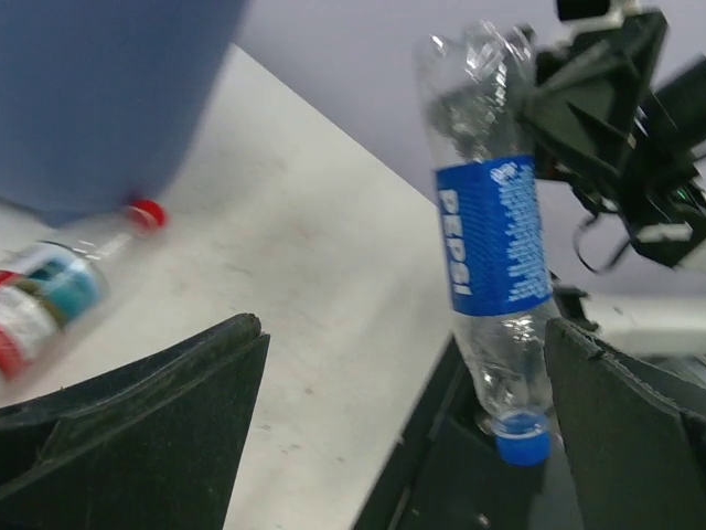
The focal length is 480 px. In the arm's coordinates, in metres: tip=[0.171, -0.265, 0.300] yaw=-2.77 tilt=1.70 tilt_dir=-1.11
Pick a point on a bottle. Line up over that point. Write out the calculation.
Bottle: at (473, 71)
Spot straight below the gripper: below the picture
Offset right in the picture ~ 0.008 m
Offset up in the picture ~ 0.134 m
Picture right, in the arm's axes = (cos(yaw), sin(yaw)) = (cos(-2.77), sin(-2.77)) = (-0.932, -0.363)
Picture up, in the arm's axes = (-sin(yaw), cos(yaw)) = (0.363, -0.932)
Move = offset right * picture right + offset up * picture up = 0.008 * (-0.932, -0.363) + 0.134 * (0.363, -0.932) = (0.041, -0.128) m
Goal = tip + move = (0.171, -0.265) + (0.041, -0.128) = (0.212, -0.393) m
Length of the move = sqrt(0.041**2 + (-0.128)**2) = 0.134 m
Lined up to begin with (within 0.02 m)? 0.134 >= 0.02, so no
